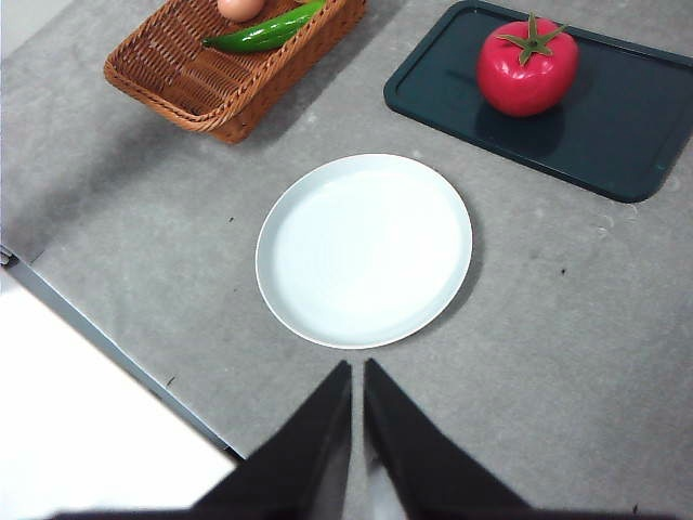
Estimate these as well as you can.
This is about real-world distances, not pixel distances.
From the spot at (112, 72) to the spot at (271, 330) it is 33.2 cm.
In the real scene, the spot at (537, 132) and the spot at (184, 246) are separated by 34.4 cm, point to point.
From the viewpoint of this photo, the spot at (153, 485) is 37.3 cm away.
The range from the camera to the spot at (537, 132) is 44.0 cm.
The image puts the spot at (271, 330) at a depth of 41.0 cm.
The spot at (145, 417) appears at a camera distance of 40.0 cm.
Of the spot at (366, 479) and the spot at (184, 246), the shallower in depth is the spot at (366, 479).
The Euclidean distance from the spot at (145, 417) to the spot at (153, 485) measures 5.4 cm.
